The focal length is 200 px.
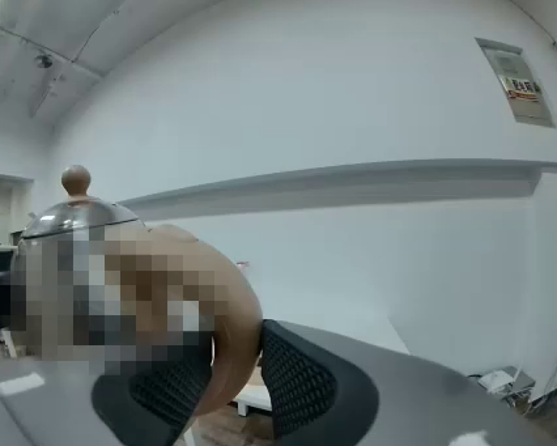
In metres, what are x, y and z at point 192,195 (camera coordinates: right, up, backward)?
(-0.524, 0.174, -1.135)

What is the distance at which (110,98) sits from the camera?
1.237m

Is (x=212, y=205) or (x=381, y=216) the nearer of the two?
(x=381, y=216)

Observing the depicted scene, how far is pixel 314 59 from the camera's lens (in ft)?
2.711

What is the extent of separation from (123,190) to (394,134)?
159.4 cm

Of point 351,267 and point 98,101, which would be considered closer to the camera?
point 351,267

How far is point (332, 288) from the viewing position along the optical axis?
93.2 centimetres

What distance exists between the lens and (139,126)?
3.587 ft

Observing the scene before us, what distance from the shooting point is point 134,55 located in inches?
46.85

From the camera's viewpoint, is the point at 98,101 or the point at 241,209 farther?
the point at 98,101

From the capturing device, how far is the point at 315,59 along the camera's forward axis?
825 mm

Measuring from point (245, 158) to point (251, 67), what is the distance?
1.769 feet

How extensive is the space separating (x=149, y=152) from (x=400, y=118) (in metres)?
1.363

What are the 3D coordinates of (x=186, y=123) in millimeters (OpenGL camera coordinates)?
(-511, 581, -985)

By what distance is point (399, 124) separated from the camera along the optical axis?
73.2 cm

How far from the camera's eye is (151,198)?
1122 mm

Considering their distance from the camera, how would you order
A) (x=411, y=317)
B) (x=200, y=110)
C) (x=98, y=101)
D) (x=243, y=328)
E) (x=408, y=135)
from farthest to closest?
(x=98, y=101) → (x=200, y=110) → (x=411, y=317) → (x=408, y=135) → (x=243, y=328)

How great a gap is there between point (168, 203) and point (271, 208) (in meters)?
0.721

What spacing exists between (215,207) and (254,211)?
0.245 meters

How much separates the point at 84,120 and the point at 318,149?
2423 millimetres

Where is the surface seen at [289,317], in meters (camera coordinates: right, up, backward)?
(0.069, -0.489, -0.979)

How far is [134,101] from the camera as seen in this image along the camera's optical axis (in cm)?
113.1

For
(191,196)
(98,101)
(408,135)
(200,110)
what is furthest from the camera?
(98,101)
